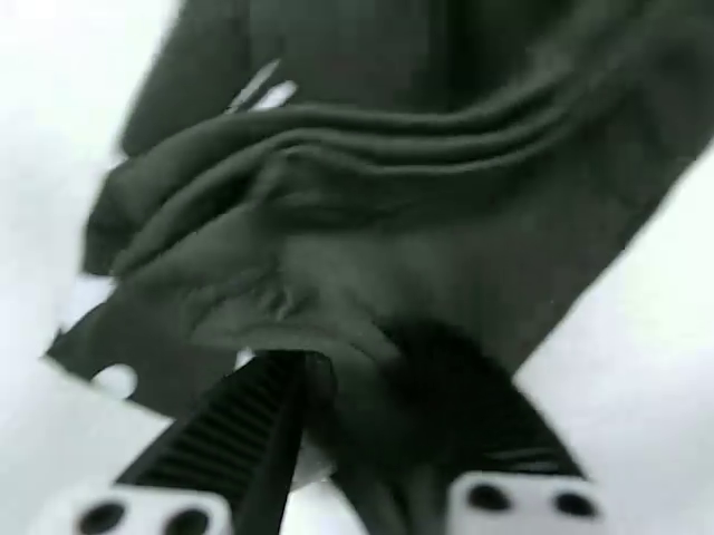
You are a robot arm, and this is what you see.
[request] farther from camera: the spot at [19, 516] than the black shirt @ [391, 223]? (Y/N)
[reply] Y.
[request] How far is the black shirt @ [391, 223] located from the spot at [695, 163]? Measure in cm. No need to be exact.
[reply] Approximately 7 centimetres.
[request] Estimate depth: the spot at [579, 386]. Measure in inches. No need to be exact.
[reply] Approximately 6 inches.
